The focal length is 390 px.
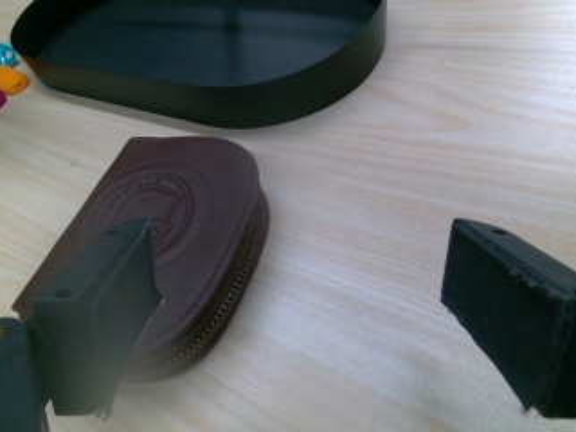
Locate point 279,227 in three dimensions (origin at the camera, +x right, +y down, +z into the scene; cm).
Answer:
(-0.4, 0.5, 17.9)

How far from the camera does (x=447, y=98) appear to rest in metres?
0.21

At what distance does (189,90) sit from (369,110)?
0.10 m

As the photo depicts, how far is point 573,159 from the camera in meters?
0.17

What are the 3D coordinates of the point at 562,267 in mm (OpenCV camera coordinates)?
(51, 10, 76)

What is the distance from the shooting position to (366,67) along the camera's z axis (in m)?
0.22

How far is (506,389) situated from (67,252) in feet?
0.56

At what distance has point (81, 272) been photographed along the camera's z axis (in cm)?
6.9

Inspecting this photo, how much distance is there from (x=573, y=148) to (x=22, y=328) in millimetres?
208

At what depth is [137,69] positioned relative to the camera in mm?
276

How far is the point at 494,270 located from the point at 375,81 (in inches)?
6.54

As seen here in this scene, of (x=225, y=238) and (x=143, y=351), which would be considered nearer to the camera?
(x=143, y=351)

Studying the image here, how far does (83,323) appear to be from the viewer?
0.06m

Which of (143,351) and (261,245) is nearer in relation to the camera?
(143,351)

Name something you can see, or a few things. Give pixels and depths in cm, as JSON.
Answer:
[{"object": "brown leather zip pouch", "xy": [162, 243], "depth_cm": 15.1}]

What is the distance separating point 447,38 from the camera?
233 millimetres

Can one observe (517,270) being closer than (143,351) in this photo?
Yes

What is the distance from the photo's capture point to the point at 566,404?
0.234 feet
